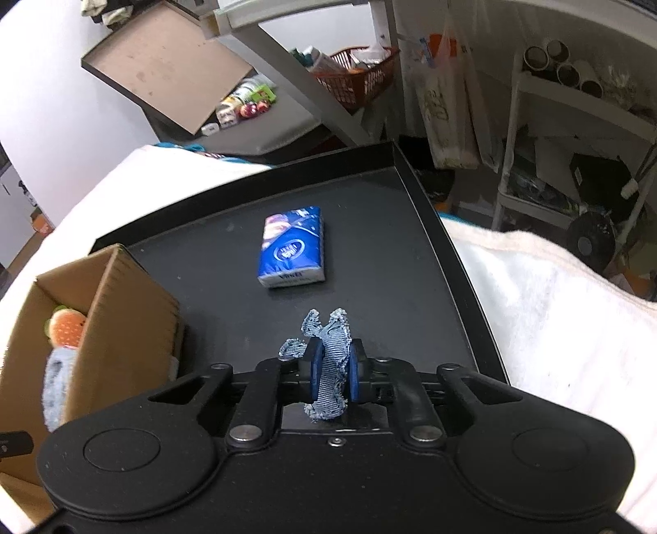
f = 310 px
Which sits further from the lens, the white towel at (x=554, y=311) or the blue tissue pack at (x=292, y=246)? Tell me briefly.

I'd go with the blue tissue pack.

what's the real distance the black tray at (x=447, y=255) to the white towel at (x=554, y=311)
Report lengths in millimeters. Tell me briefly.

~89 mm

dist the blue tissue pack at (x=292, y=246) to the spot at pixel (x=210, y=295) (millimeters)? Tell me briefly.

Around 90 mm.

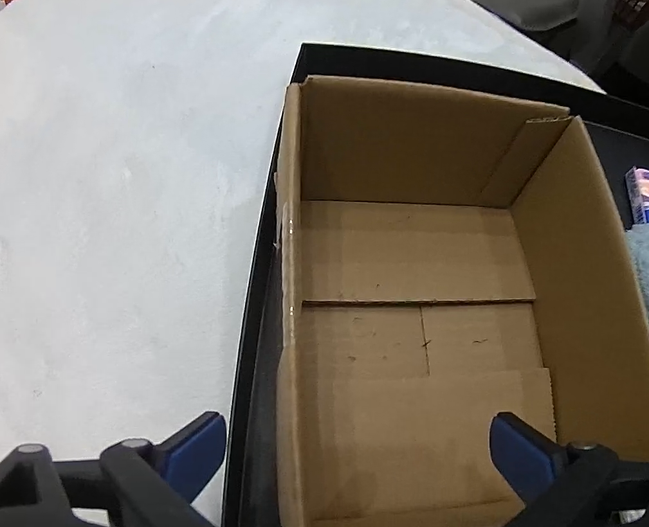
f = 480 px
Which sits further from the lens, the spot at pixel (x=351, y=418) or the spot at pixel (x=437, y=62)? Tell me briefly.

I'd go with the spot at pixel (x=437, y=62).

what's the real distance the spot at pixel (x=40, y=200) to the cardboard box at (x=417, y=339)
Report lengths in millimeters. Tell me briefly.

~271 mm

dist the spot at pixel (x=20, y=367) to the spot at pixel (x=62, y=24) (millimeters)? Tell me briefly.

Around 370 mm.

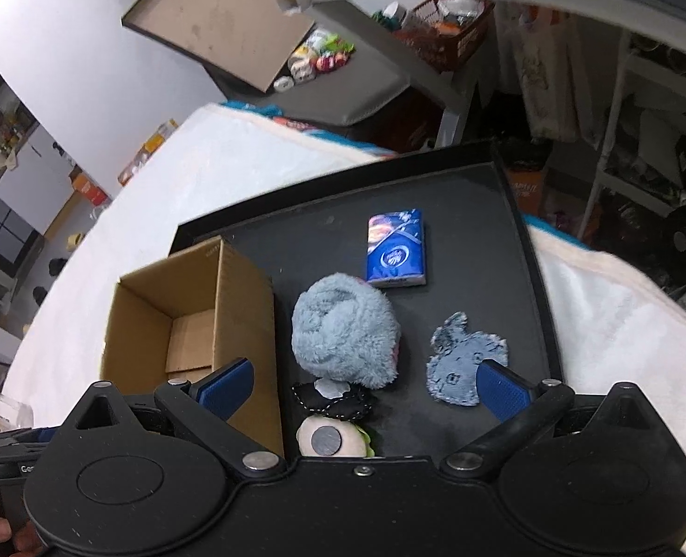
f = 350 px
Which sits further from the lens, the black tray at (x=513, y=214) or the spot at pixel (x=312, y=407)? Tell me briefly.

I'd go with the black tray at (x=513, y=214).

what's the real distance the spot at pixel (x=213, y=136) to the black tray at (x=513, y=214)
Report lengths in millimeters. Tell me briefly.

~550 mm

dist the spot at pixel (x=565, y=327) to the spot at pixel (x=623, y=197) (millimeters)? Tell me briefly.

Around 584 mm.

